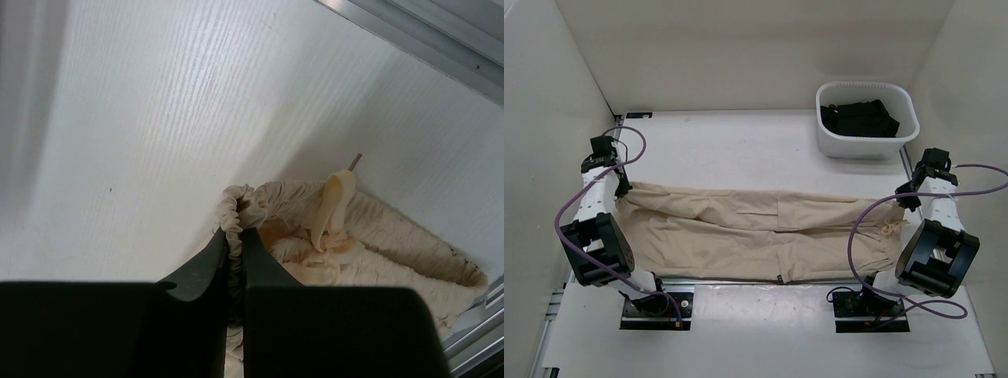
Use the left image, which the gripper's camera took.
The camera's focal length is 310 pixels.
far object the tied drawstring at (333, 212) vs point (240, 228): tied drawstring at (333, 212)
point (472, 78) camera distance (meters): 0.178
depth offset point (30, 247) relative to point (477, 223) (meters): 0.100
point (89, 99) distance from viewpoint (meters): 0.229
camera-to-point (31, 69) distance (meters): 0.228
point (118, 171) range from camera (meters): 0.252
